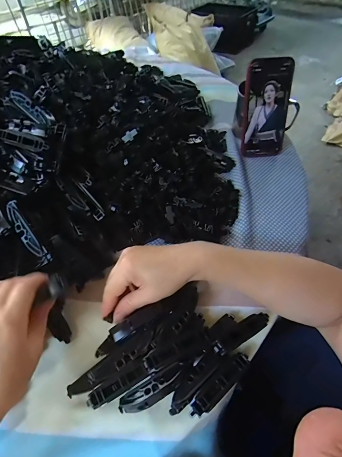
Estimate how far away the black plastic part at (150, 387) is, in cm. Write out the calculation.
Edge pixels: (120, 411), (190, 364)
Actual size parallel to the image plane ≈ 8.4 cm
Size in pixels = √((190 - 120)² + (411 - 364)²) = 84 px
Focal length ≈ 280 px
Depth = focal length · actual size / size in pixels = 280 · 8.4 / 84 = 28.0 cm
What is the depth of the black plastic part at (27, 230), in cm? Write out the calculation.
Edge pixels: (8, 202), (47, 264)
Actual size parallel to the image plane ≈ 8.7 cm
Size in pixels = √((47 - 8)² + (264 - 202)²) = 73 px
Depth = focal length · actual size / size in pixels = 280 · 8.7 / 73 = 33.4 cm
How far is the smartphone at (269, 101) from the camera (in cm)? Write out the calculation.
Edge pixels: (275, 57), (266, 155)
Actual size parallel to the image plane ≈ 17.0 cm
Size in pixels = √((275 - 266)² + (155 - 57)²) = 98 px
Depth = focal length · actual size / size in pixels = 280 · 17.0 / 98 = 48.6 cm
